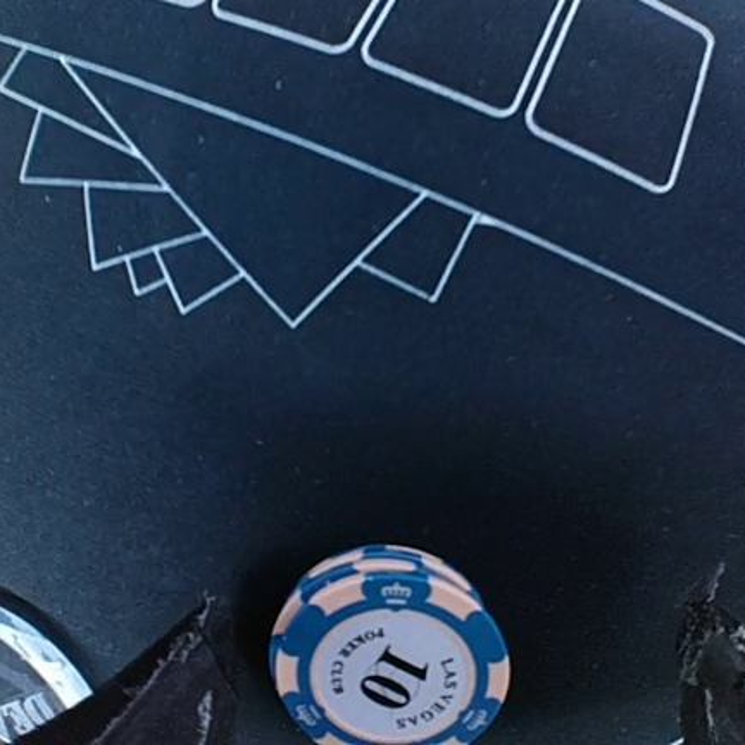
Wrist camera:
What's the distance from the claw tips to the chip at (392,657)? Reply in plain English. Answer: Something like 0.5 inches.
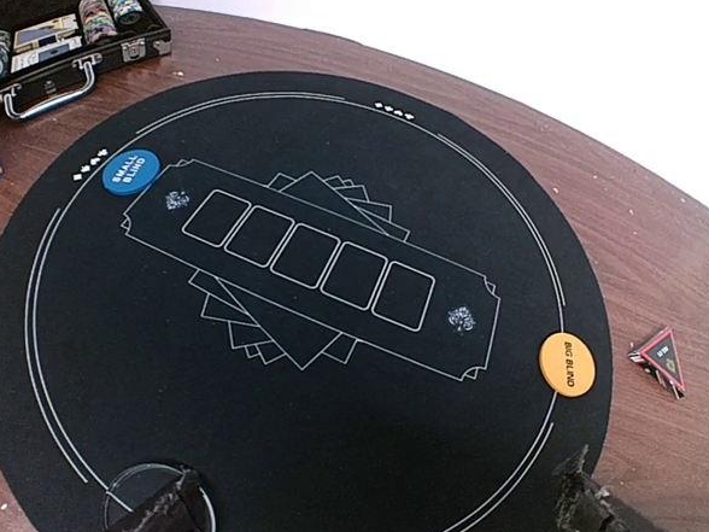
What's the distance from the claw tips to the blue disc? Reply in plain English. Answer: Something like 11.8 inches.
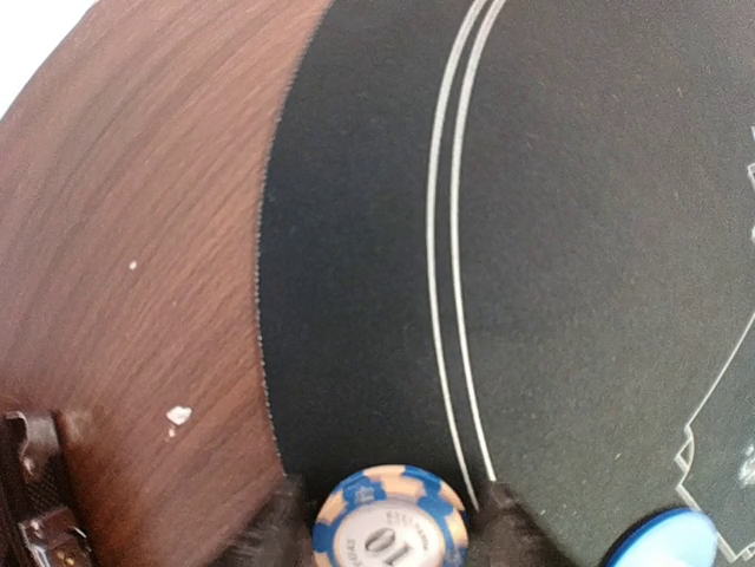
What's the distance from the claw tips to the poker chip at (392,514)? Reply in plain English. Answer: Something like 0.5 inches.
